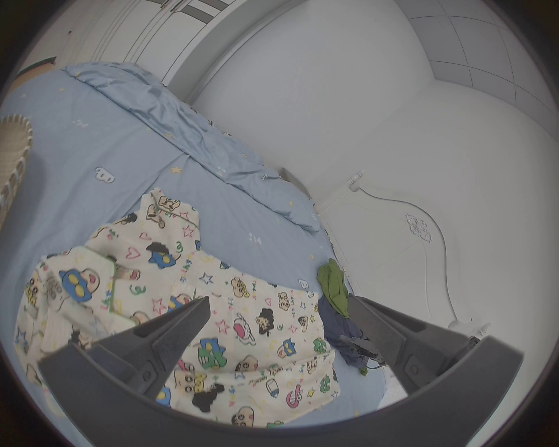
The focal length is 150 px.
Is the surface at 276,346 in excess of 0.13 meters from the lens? Yes.
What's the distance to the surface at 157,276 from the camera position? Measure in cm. About 18.6 centimeters from the camera.
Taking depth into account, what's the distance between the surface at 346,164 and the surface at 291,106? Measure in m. Estimated: 0.813 meters.
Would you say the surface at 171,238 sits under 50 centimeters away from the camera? Yes.
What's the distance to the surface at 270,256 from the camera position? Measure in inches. The surface at 270,256 sits about 18.0 inches away.
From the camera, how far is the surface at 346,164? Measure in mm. It's 1461 millimeters away.
